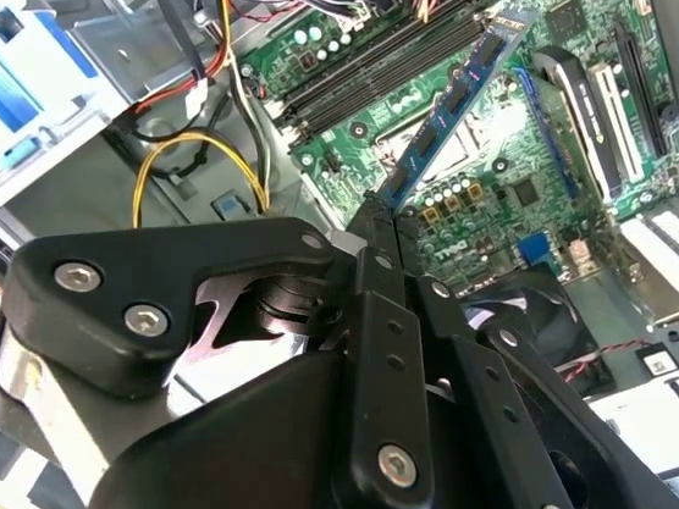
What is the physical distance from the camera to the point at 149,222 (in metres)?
0.344

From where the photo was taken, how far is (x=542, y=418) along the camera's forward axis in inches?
3.93

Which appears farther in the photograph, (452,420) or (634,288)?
(634,288)

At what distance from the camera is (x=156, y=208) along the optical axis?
1.197ft

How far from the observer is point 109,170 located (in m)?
0.335

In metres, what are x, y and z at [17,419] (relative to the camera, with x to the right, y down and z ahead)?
(-0.056, 0.029, 0.084)

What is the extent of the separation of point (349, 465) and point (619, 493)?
0.052 meters

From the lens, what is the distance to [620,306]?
1.009ft

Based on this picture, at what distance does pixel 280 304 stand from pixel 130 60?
156mm

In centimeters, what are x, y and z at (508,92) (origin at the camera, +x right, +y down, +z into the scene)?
(11.3, -10.8, 32.3)

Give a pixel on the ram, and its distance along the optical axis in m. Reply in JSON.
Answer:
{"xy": [457, 101], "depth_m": 0.171}

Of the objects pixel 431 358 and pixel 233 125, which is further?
pixel 233 125

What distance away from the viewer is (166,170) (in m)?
0.372

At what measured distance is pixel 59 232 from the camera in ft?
0.863

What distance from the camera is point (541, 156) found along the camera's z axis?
1.136 feet

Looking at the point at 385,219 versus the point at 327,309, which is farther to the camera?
the point at 385,219

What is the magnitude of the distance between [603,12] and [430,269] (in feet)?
0.686
